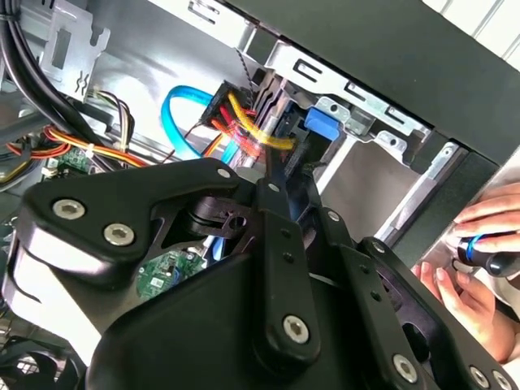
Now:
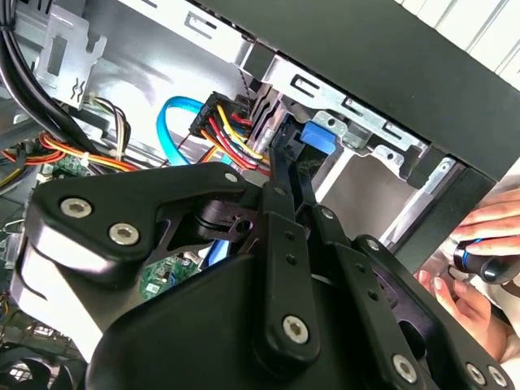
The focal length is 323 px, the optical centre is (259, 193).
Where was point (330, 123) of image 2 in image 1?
[332, 108]
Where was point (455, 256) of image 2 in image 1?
[459, 248]
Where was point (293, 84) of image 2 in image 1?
[296, 68]
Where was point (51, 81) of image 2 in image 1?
[56, 75]
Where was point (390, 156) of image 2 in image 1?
[393, 142]
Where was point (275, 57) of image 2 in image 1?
[277, 41]
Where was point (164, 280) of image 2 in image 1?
[168, 274]
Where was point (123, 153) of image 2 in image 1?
[127, 146]
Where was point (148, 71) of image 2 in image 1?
[151, 65]
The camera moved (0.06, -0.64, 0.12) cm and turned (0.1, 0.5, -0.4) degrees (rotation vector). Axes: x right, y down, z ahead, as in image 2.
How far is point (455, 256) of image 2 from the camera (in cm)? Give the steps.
Match in image 1: (459, 248)
Lens distortion: small
Without the rotation = (459, 248) rotated by (-0.1, -0.5, 0.4) degrees = (455, 250)
Disparity in y = 250 − 256 = -6 px, too small to triangulate
Depth ≈ 37.5 cm
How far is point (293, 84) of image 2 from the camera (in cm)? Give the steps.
Match in image 1: (296, 68)
Lens distortion: small
Without the rotation = (296, 68) rotated by (-0.1, -0.5, 0.4) degrees = (294, 69)
Disparity in y = 69 − 84 = -15 px
Pixels from centre = 69 − 193 = -124 px
Depth = (focal length × move down − pixels from centre × move ahead) / disparity = (323 × (-0.64) − (-124) × 0.12) / (-15) = (-206.72 − (-14.88)) / (-15) = -191.84 / (-15) = 12.8 cm
